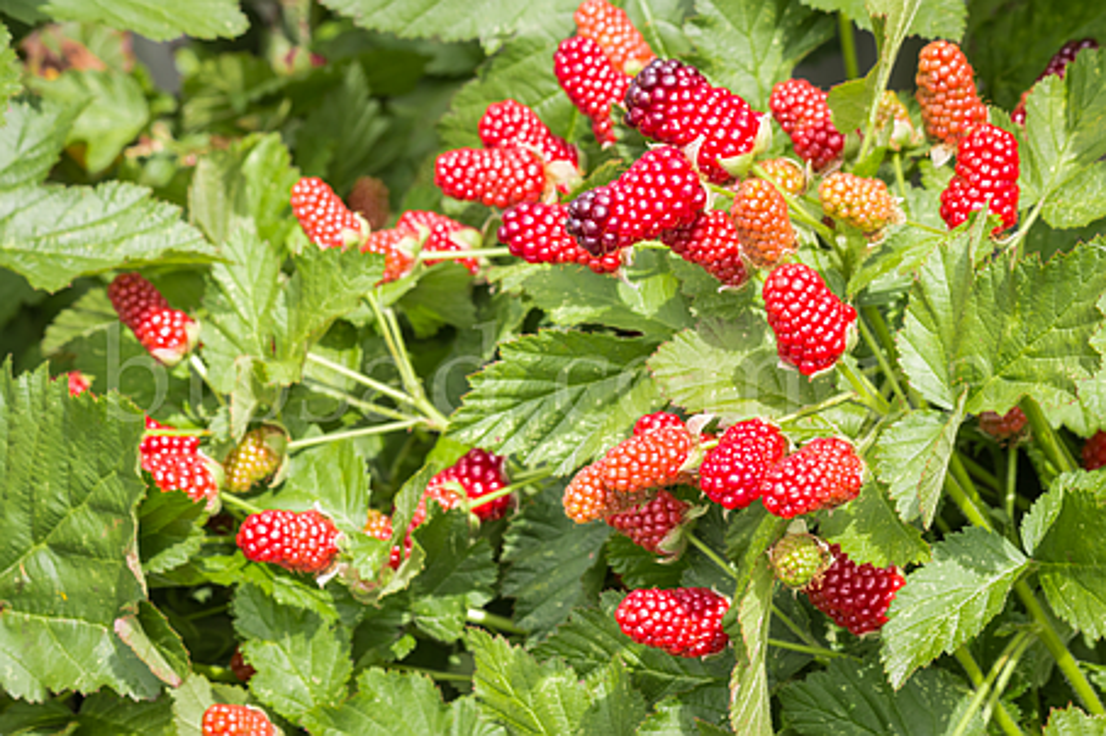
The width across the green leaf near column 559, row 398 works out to 0.036 m.
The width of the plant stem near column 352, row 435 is 0.002 m.
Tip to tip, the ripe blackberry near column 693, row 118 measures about 0.031 m.
